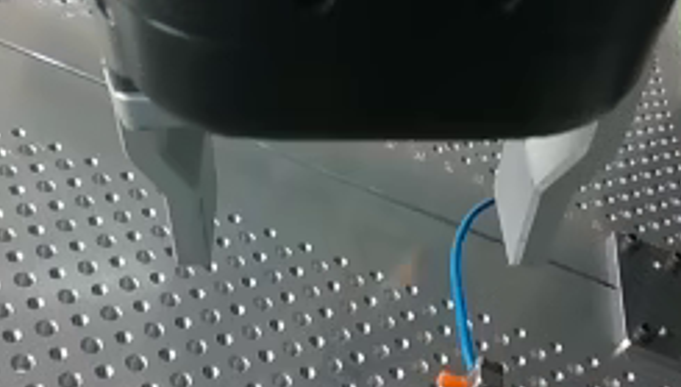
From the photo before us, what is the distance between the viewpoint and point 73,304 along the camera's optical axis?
359 mm

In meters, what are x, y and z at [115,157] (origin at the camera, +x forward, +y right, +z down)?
(0.440, -0.119, -0.019)

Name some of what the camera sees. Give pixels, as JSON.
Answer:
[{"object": "blue cable", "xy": [462, 302]}]

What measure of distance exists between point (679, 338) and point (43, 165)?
1.165 ft

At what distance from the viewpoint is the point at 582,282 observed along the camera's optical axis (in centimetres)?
49.4

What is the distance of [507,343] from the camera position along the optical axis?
1.426 feet

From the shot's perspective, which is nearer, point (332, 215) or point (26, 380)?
point (26, 380)

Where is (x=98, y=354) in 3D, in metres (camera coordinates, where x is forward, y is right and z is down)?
(0.345, -0.100, 0.067)

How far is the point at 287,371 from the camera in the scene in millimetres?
371

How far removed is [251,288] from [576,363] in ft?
0.566

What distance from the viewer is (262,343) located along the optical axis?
37.9cm

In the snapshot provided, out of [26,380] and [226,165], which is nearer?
[26,380]

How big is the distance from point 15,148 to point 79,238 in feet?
0.222

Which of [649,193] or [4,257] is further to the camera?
[649,193]

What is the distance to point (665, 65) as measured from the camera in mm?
787

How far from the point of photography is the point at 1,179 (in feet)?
1.316

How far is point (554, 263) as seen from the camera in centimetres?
50.0
